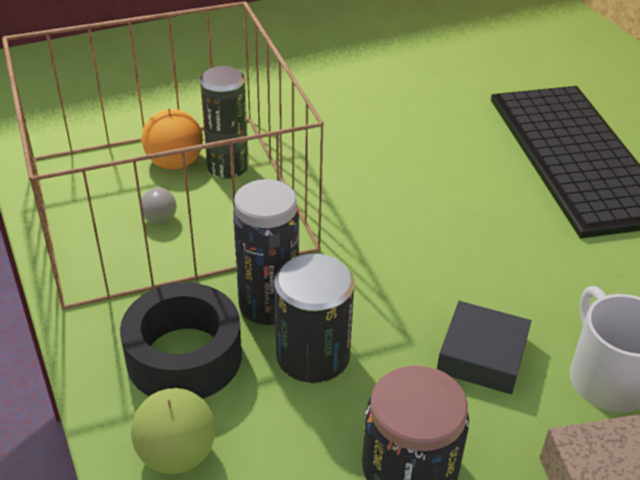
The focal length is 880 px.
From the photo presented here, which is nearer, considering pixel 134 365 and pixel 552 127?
pixel 134 365

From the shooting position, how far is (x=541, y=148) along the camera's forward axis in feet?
3.725

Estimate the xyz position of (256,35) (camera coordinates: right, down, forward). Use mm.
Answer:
(-77, -246, 1061)

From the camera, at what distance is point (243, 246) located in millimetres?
845

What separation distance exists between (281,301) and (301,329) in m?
0.032

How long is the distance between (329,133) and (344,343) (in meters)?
0.419

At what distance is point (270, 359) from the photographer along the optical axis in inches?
34.62

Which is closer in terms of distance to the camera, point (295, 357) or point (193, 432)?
point (193, 432)

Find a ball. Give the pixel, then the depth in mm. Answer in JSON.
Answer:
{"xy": [159, 206], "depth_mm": 1002}

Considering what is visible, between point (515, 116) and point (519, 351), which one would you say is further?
point (515, 116)

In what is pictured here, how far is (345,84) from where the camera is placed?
1.272 meters

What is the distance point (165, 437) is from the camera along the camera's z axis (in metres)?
0.736

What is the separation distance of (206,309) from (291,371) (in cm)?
10.7

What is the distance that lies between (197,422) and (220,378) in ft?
0.307

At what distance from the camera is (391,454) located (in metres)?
0.713

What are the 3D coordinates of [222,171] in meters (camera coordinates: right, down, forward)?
(-0.120, -0.085, 1.086)

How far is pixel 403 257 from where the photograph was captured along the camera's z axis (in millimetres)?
996

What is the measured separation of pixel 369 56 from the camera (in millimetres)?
1333

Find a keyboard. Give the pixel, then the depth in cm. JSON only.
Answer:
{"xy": [576, 158], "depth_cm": 111.6}
